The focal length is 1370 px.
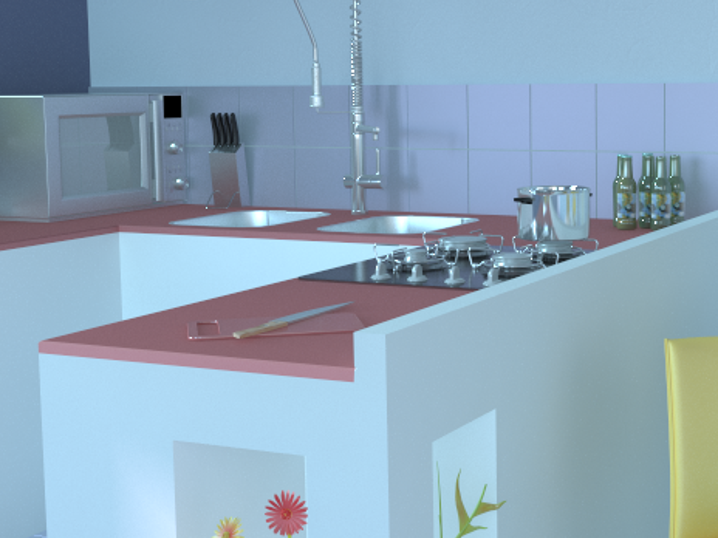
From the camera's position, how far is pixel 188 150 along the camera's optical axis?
441 centimetres

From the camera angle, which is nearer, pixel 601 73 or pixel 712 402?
pixel 712 402

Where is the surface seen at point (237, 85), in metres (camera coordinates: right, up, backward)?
(-0.37, 0.57, -4.30)

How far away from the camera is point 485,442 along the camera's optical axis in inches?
85.7

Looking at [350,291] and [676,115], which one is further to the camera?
[676,115]

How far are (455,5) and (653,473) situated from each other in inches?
62.9

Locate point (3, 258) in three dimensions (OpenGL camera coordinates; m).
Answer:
(-0.86, 0.03, -3.47)

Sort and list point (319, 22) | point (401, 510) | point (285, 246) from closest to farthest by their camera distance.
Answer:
point (401, 510)
point (285, 246)
point (319, 22)

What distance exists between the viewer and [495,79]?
3.85 m

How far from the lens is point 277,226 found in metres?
3.71

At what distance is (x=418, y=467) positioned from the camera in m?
1.94

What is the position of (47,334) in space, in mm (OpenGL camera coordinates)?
(-784, -165, -3617)

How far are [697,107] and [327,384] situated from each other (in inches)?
78.1

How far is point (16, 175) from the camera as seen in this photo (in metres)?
3.95

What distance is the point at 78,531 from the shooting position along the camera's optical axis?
7.09 feet

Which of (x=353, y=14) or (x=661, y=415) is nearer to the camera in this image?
(x=661, y=415)

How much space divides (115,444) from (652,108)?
79.3 inches

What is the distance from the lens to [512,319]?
2202 millimetres

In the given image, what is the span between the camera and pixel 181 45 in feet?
14.4

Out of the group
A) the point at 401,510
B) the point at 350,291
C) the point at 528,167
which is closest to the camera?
the point at 401,510

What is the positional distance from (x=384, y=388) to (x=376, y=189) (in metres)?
2.27

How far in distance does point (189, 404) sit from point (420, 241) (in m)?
1.42

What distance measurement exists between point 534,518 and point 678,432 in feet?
0.94
